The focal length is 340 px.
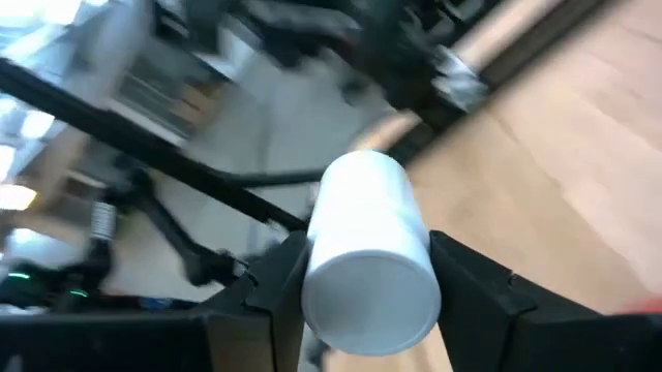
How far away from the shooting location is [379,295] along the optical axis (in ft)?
0.28

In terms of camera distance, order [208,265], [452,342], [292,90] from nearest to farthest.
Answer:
[452,342] < [208,265] < [292,90]

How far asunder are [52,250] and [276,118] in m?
3.27

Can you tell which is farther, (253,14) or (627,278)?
(627,278)

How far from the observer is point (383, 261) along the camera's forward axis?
0.08 meters

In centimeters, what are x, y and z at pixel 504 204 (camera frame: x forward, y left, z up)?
(44.2, -22.9, -2.1)

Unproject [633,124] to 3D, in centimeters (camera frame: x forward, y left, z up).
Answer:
(37.0, -33.7, 7.1)

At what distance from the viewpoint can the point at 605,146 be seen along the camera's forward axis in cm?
38.1

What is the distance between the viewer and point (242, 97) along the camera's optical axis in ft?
15.53

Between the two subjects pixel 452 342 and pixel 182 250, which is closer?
pixel 452 342

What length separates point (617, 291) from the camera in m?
0.31

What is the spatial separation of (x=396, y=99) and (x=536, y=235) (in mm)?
279

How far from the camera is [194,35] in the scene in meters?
0.20

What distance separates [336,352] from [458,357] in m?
0.51

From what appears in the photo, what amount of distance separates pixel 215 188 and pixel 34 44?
4518 millimetres

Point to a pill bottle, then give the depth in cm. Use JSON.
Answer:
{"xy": [368, 253], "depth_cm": 8.3}

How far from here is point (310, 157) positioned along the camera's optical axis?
101.57 inches

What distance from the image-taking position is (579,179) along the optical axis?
385mm
